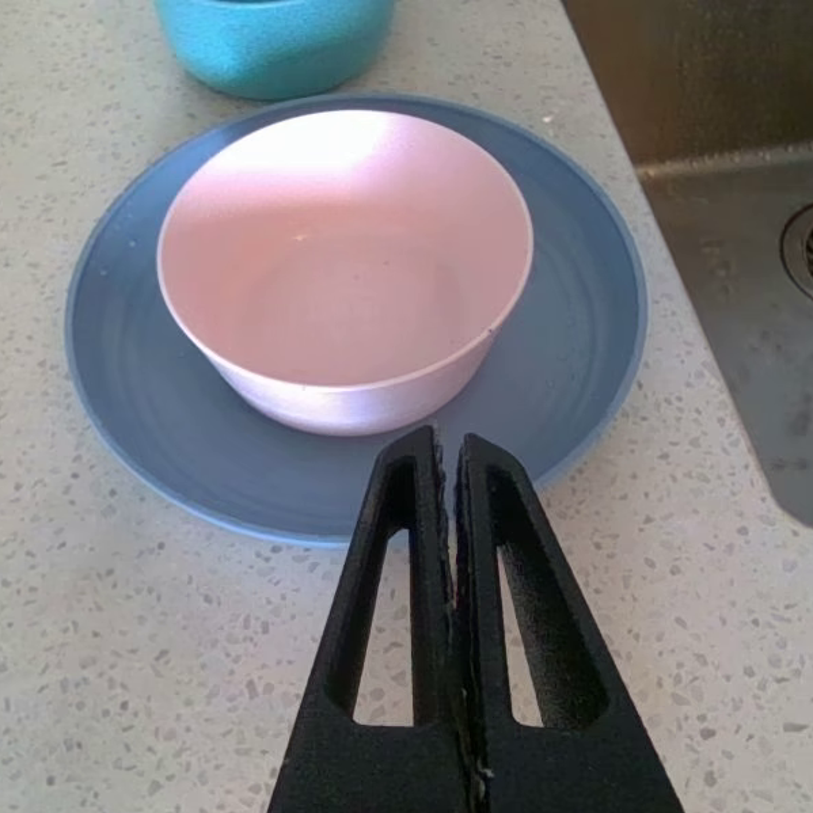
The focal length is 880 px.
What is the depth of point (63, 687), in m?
0.257
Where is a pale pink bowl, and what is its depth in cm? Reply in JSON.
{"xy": [346, 225], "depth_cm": 30.7}
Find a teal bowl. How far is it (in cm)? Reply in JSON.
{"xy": [269, 49], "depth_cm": 35.3}
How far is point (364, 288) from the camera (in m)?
0.296
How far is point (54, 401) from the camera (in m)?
0.305
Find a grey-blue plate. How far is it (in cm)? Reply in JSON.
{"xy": [274, 479], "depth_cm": 26.7}
